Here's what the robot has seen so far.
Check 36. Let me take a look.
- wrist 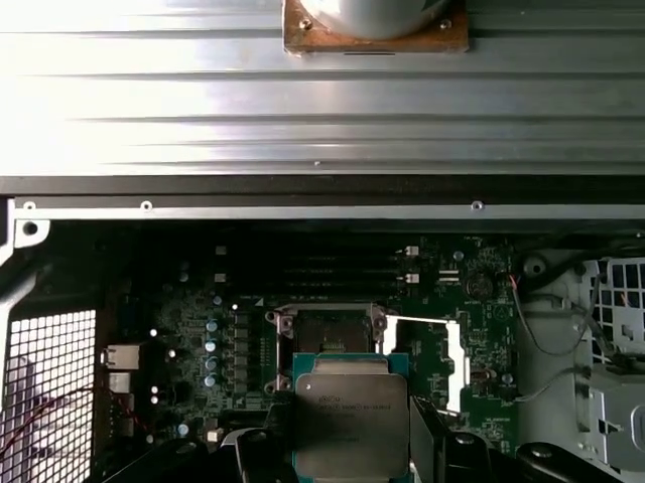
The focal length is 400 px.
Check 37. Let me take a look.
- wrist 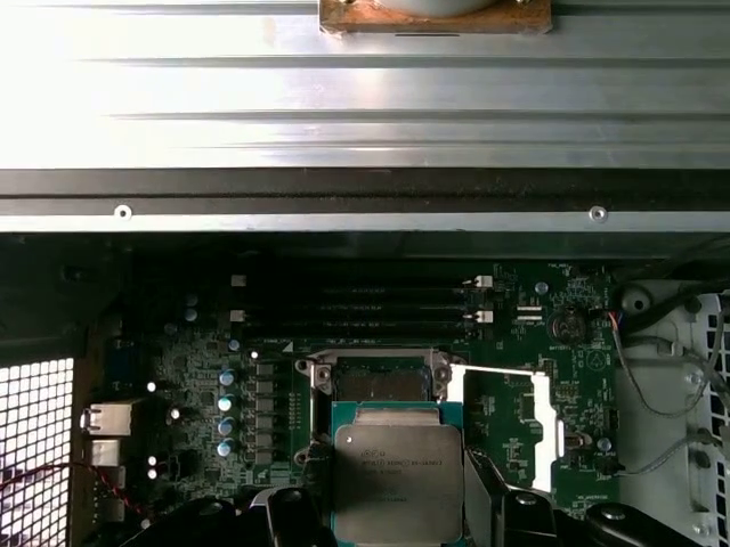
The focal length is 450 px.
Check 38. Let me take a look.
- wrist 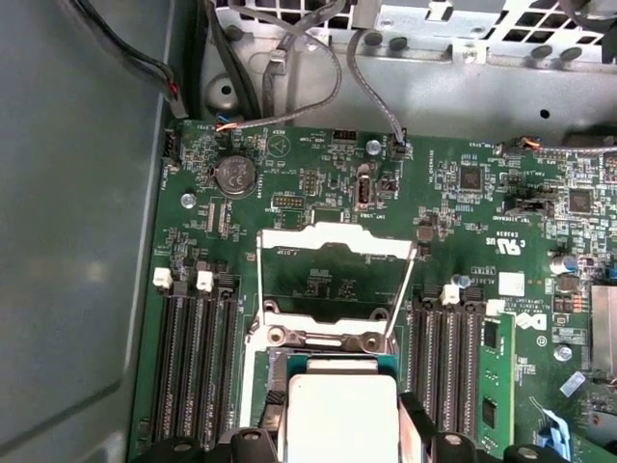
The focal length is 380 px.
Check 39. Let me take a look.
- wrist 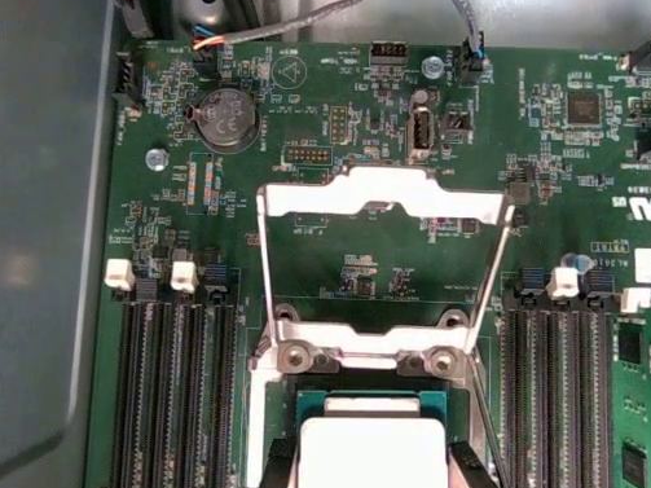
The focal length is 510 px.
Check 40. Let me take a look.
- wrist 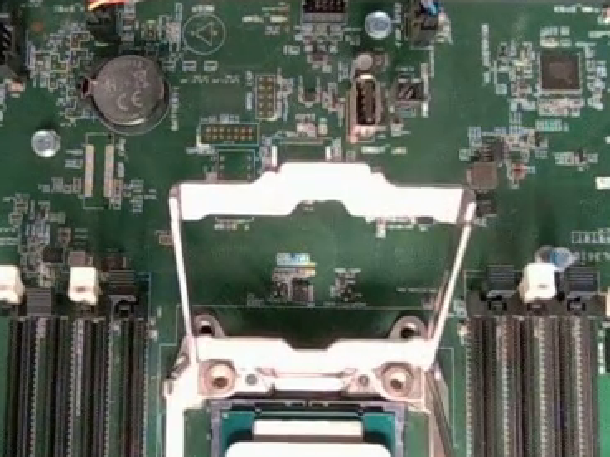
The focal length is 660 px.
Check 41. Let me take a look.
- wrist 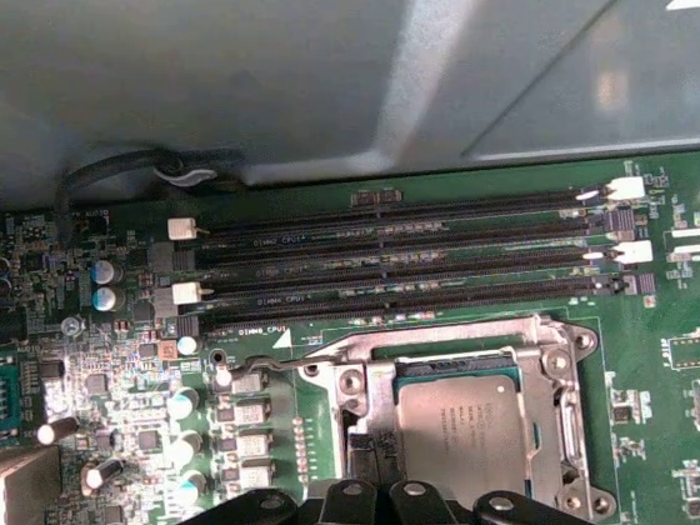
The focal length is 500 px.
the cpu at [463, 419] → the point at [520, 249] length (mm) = 60
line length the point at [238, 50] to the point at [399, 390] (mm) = 116
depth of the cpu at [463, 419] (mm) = 162
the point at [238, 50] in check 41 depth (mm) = 85
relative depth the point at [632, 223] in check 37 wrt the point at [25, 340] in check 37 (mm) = -60
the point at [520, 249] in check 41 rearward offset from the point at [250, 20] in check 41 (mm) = 95
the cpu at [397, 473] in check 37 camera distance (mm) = 146
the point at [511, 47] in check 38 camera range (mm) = 218
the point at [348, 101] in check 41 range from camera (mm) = 114
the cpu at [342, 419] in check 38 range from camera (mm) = 142
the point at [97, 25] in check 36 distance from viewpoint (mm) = 349
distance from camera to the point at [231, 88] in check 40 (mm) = 186
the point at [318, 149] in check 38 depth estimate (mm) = 202
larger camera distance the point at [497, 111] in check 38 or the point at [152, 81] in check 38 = point at [497, 111] in check 38
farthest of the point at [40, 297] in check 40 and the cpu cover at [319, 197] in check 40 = point at [40, 297] in check 40
